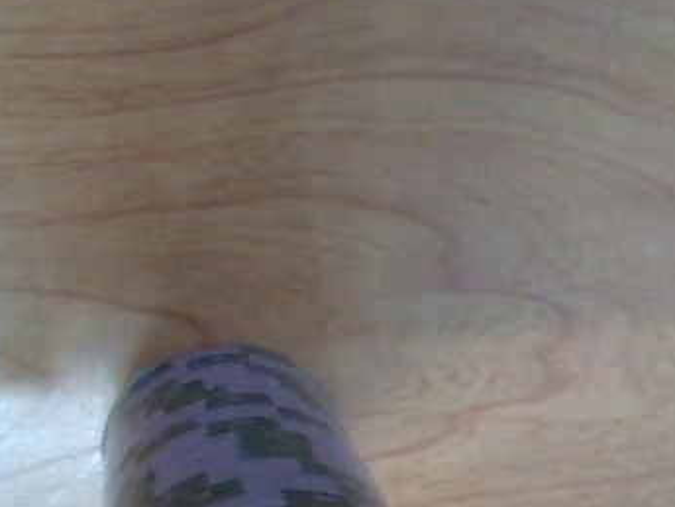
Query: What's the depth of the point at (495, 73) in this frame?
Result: 122 mm
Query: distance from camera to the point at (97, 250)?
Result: 114 mm
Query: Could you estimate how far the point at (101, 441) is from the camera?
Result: 122 mm
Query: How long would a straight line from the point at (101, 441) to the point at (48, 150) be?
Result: 48 mm
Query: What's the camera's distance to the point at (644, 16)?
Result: 126 mm
